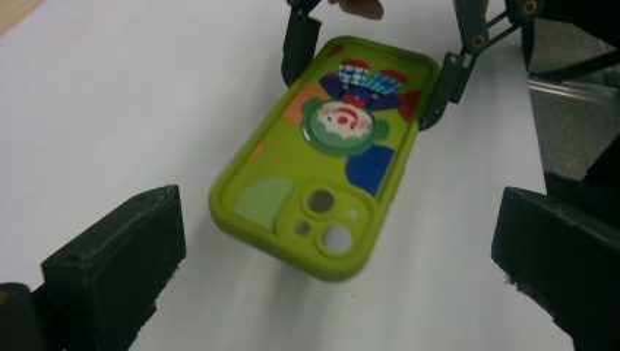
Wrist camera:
- more distant of the spot at pixel 578,307 / the spot at pixel 436,265: The spot at pixel 436,265.
- the spot at pixel 594,293 distance from viewpoint: 6.3 cm.
- the spot at pixel 48,177 or the spot at pixel 443,21 farther away: The spot at pixel 443,21.
